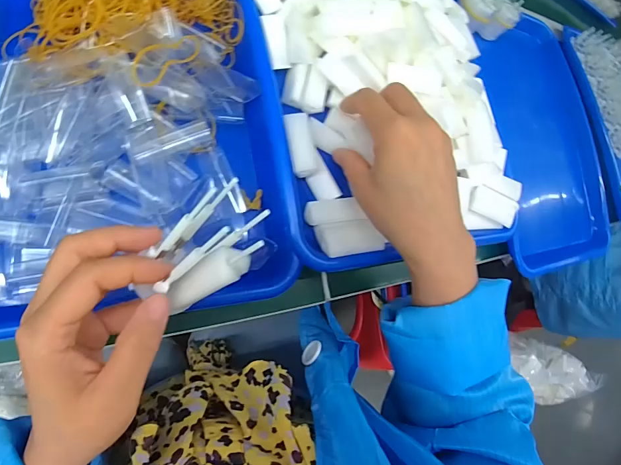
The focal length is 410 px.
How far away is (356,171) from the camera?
28.1 cm

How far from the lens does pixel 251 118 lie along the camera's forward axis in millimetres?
300

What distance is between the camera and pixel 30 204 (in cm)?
22.0

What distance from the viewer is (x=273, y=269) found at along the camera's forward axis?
284 millimetres

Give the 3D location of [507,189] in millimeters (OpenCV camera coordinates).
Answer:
(191, -44, 359)

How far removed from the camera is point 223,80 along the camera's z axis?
0.937 feet

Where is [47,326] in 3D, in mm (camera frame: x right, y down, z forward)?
(-111, 40, 145)

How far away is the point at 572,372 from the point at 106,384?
1.058 meters

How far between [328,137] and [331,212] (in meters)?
0.062

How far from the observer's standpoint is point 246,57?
29.6 centimetres

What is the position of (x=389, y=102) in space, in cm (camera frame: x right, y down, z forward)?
(5.8, -8.9, 26.9)

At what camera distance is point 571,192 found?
48.0cm

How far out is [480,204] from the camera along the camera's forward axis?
35.3 cm

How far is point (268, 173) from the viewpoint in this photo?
0.291 m
